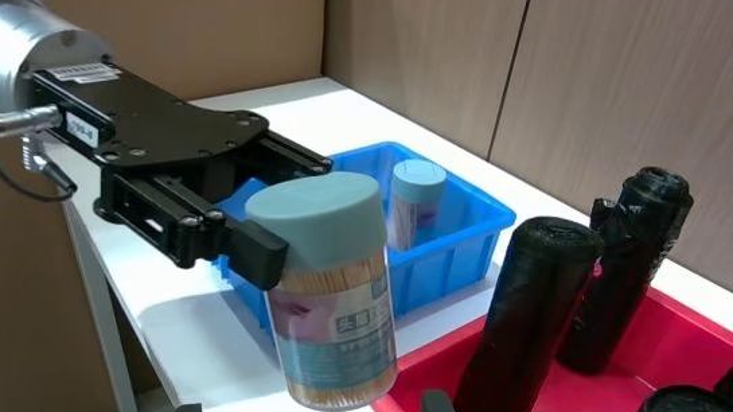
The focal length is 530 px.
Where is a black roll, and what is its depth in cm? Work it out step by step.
Position in the image: (552, 253)
Endpoints: (488, 315), (557, 345)
Size in the image = sqrt((557 - 488)^2 + (345 - 315)^2) = 75 px
Real size: about 4.0 cm
Depth = focal length * real size / size in the image = 530 * 4.0 / 75 = 28.3 cm
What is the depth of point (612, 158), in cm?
57.1
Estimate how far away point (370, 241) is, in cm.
17.9
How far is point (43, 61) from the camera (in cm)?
23.5
